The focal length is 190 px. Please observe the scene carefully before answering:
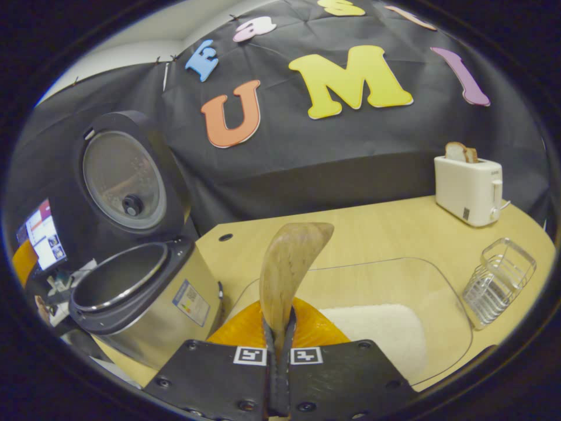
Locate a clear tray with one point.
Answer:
(448, 293)

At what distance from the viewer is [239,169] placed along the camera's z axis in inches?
31.18

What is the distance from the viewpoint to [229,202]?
89.1 centimetres

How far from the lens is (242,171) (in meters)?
0.788

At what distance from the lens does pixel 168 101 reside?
32.68 inches

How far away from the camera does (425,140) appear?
0.440 meters

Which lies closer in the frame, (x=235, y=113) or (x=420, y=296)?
(x=420, y=296)

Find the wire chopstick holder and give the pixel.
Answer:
(498,280)

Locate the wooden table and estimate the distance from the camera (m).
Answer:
[372, 234], 0.418 m

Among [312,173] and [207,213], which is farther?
[207,213]

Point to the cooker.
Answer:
(156,304)

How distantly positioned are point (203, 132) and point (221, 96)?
0.716ft

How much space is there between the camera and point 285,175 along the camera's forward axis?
714 millimetres

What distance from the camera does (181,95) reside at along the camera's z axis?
783mm

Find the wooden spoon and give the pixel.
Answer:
(287,269)

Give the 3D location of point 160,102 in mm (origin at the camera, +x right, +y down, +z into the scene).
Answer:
(-725, -792, 826)

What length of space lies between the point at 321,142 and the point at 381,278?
1.689 feet

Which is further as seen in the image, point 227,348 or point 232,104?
point 232,104

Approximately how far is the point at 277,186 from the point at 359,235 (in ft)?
1.356

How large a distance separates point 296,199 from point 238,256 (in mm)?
354

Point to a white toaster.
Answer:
(469, 180)

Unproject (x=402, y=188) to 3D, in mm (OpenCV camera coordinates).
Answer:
(412, -95, 554)

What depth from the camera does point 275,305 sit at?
0.090 metres
